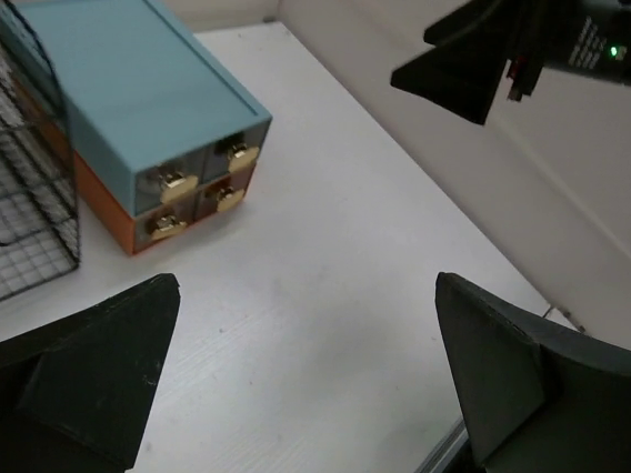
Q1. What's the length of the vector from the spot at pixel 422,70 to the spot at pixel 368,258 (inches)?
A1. 12.5 inches

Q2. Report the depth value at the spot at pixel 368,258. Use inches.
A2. 23.3 inches

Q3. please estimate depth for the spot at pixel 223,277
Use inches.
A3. 19.8 inches

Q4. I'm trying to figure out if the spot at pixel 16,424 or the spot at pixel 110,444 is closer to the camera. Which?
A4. the spot at pixel 16,424

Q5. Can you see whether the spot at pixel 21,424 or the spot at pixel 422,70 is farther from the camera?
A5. the spot at pixel 422,70

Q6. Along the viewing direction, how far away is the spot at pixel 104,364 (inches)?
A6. 4.0 inches

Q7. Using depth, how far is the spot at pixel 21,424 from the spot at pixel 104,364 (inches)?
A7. 1.1 inches

